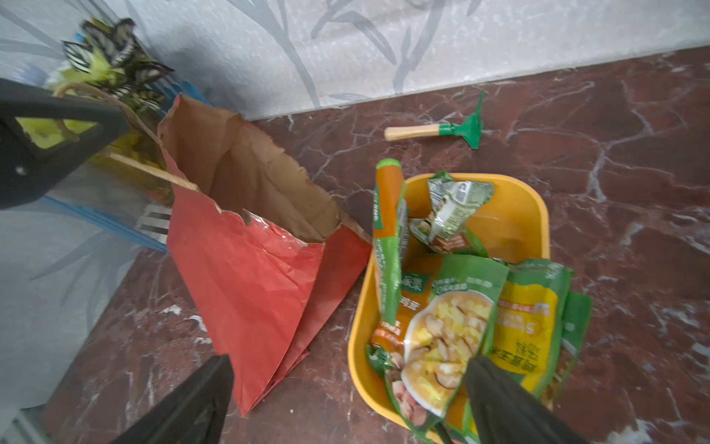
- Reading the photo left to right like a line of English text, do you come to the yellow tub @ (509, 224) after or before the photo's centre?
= after
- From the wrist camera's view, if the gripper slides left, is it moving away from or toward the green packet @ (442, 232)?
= away from
